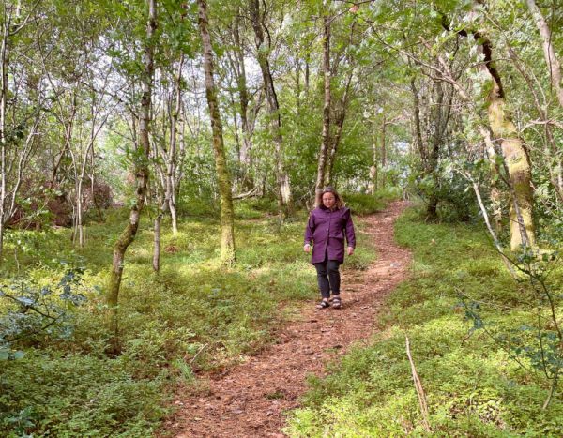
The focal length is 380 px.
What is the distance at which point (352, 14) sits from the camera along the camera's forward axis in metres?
5.61

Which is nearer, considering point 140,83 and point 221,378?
point 221,378

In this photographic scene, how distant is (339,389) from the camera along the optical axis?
402 centimetres

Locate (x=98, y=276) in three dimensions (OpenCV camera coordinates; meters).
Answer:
(-4.05, 1.27, 8.34)

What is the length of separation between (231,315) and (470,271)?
197 inches

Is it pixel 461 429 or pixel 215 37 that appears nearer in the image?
pixel 461 429

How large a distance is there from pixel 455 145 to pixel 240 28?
41.9ft

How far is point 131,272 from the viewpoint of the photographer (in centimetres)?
886

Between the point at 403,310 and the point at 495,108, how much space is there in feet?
15.6

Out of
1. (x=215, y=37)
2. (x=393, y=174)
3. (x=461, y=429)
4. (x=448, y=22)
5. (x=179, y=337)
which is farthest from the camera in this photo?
(x=215, y=37)

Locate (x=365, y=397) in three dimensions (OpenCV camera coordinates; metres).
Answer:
(0.82, 1.75, 3.68)

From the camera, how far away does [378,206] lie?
23.0m

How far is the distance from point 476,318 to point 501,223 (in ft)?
36.2

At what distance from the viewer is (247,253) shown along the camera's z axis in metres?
10.7

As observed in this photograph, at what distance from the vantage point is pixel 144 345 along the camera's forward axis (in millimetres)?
5211

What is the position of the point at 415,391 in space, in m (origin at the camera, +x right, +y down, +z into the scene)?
(1.26, 1.62, 3.53)

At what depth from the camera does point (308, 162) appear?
59.2 feet

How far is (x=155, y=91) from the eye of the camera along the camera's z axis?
12.5m

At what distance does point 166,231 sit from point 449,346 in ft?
37.2

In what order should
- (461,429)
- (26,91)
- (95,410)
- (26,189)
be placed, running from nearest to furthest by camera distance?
(461,429), (95,410), (26,91), (26,189)

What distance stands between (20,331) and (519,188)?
861 cm

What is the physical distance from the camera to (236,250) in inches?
440

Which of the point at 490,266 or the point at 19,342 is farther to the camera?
the point at 490,266
